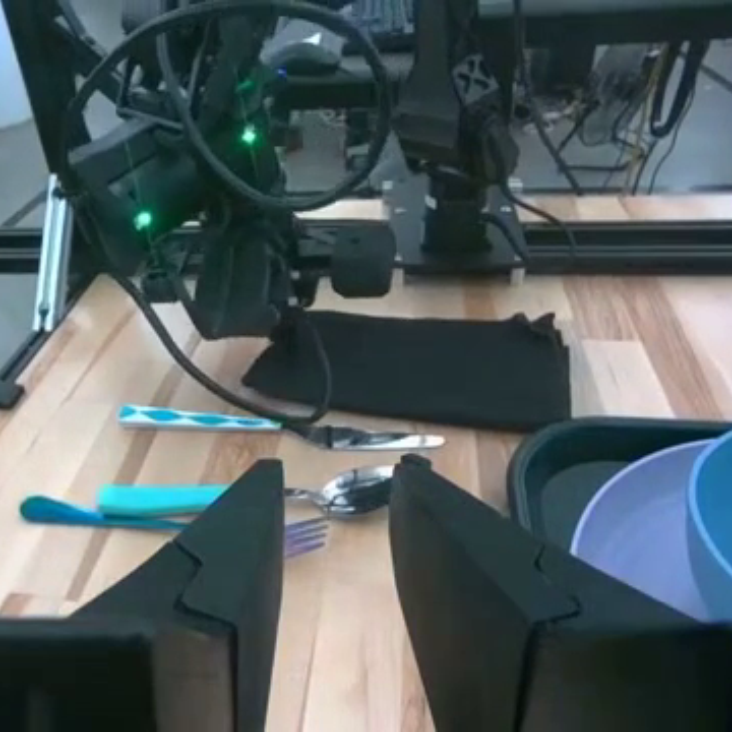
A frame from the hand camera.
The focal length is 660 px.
If only the left half of the picture were blacked out, would the knife at (159, 417) be mostly blacked out too?
Answer:
Yes
Would a block dropped immediately to the image-left of the fork at (47, 509) crowd the space between the fork at (47, 509) and the knife at (159, 417)?
Answer:
No
